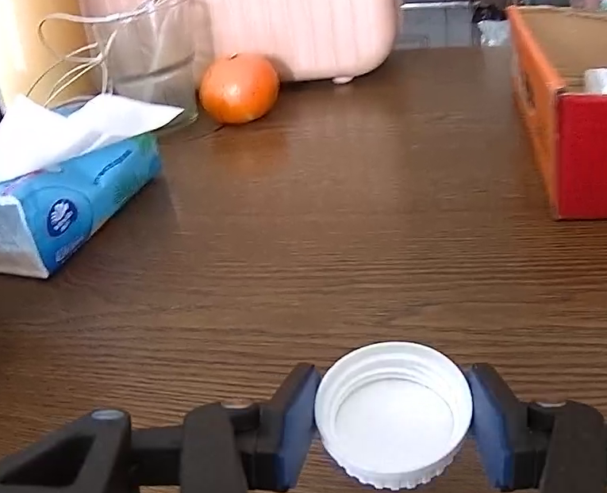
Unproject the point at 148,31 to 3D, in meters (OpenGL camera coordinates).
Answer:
(-0.135, 0.179, -0.468)

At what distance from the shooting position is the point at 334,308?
0.261 meters

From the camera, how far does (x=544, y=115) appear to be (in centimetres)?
29.0

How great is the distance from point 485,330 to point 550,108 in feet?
0.377

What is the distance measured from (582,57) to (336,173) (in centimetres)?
24.3

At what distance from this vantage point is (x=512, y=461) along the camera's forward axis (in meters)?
0.090

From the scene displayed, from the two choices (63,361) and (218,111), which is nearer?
(63,361)

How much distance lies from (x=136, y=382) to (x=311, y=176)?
18.5 cm

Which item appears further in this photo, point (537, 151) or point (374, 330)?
point (537, 151)

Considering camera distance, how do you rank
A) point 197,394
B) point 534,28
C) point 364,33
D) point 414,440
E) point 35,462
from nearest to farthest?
point 35,462
point 414,440
point 197,394
point 534,28
point 364,33

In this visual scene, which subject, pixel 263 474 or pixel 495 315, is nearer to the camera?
pixel 263 474

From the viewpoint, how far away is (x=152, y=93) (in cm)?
47.4

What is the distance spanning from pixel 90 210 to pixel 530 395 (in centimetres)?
26.4

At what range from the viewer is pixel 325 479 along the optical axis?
18.5 centimetres

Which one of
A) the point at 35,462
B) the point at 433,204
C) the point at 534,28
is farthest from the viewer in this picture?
the point at 534,28

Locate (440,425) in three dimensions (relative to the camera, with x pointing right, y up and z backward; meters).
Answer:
(0.029, -0.039, -0.124)

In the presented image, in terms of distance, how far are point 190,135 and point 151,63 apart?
72 mm

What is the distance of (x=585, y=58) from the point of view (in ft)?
1.423

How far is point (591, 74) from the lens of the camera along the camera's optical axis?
352 mm

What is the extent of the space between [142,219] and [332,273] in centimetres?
14.5

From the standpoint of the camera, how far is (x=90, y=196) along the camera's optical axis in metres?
0.339

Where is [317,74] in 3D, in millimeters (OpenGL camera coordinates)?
(10, 154, -518)

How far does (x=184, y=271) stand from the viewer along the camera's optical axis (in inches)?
12.12
